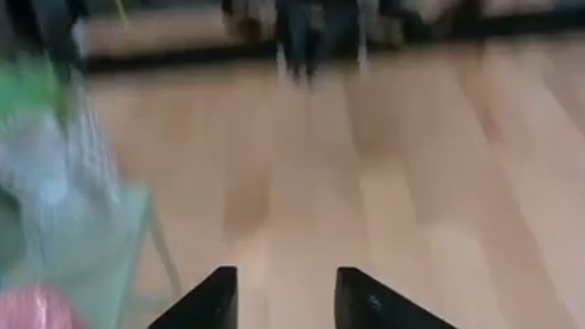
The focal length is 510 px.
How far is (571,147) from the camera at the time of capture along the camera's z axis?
560mm

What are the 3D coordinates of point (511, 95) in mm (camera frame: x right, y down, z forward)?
(253, -79, 634)

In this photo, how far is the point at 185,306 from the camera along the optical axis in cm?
8.1

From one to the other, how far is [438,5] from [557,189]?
0.365m

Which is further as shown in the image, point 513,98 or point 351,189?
point 513,98

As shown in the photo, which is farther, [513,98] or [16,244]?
[513,98]

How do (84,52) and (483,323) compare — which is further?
(84,52)

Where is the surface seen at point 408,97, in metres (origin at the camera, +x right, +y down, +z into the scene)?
(0.137, -0.080, 0.644)

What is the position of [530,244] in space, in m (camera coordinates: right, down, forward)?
(0.207, 0.071, 0.469)

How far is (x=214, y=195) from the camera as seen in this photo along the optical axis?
534 millimetres

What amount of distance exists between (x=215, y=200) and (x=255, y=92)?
19.5 cm

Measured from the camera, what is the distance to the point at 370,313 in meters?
0.084

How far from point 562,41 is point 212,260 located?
0.548m

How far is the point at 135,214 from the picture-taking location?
0.327 metres

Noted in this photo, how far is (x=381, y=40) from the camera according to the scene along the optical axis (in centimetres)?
54.9

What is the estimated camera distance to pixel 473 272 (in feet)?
1.476

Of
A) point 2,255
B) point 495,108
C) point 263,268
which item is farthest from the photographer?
point 495,108

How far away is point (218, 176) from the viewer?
55.7 centimetres

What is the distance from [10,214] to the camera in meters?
0.311

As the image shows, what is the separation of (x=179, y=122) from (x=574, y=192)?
1.419 ft

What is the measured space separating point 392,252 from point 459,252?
0.057 meters

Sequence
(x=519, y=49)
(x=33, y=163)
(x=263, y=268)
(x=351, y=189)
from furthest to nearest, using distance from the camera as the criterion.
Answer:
(x=519, y=49), (x=351, y=189), (x=263, y=268), (x=33, y=163)

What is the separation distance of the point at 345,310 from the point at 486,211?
0.439 metres
